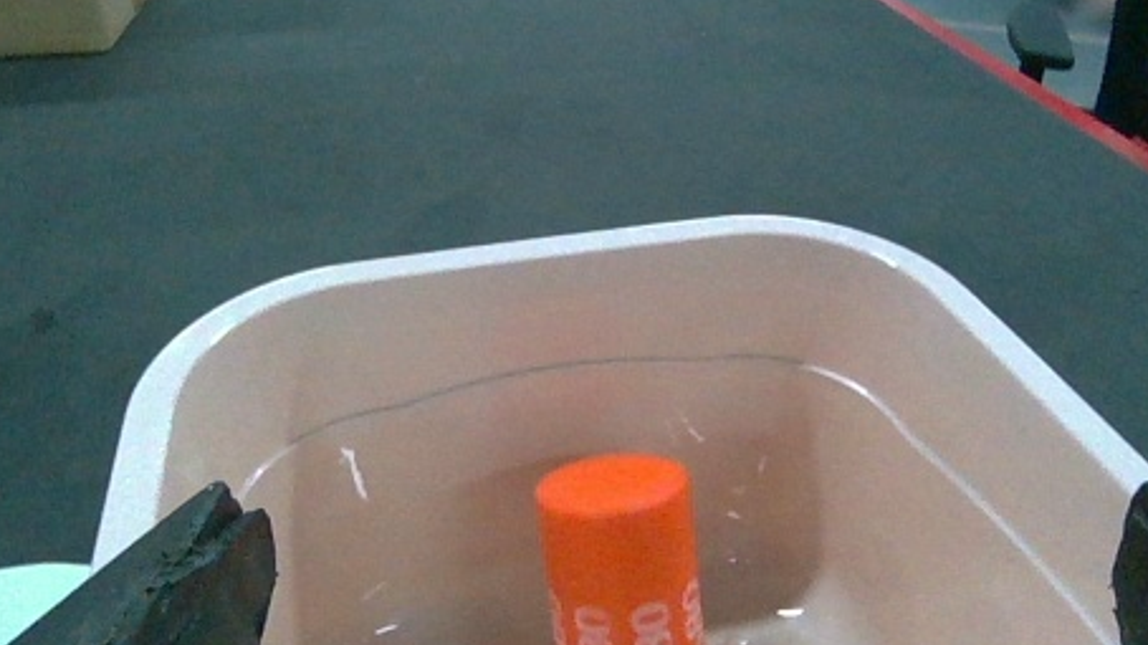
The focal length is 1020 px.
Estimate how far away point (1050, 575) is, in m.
0.26
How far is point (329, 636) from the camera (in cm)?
35.0
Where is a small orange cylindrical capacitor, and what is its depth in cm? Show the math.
Position in the image: (628, 610)
Edge pixels: (555, 618), (701, 604)
Size in pixels = √((701 − 555)² + (618 − 604)²) = 147 px
Actual size ≈ 4.5 cm
Depth = focal length × actual size / size in pixels = 1020 × 4.5 / 147 = 31.2 cm
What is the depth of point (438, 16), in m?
1.02
